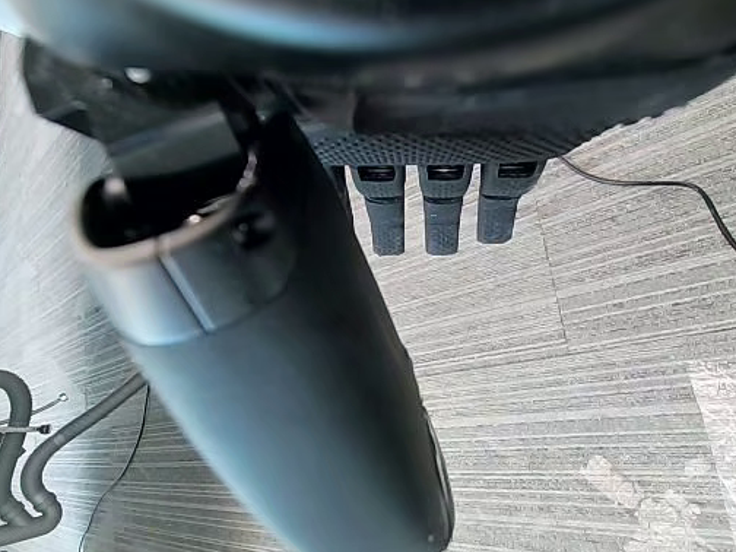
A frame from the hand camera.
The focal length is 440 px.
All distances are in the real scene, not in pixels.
Judging from the image, how far is the point at (427,435) from the point at (517,399)?

26.7 in.

Judging from the image, how far is the point at (383,227) from the point at (340,298)?

4.4 in.

Judging from the image, how far is the point at (202,257) from the point at (622,473)?

27.6 in.

What depth does the camera see the point at (622,473) at?

22.6 in.

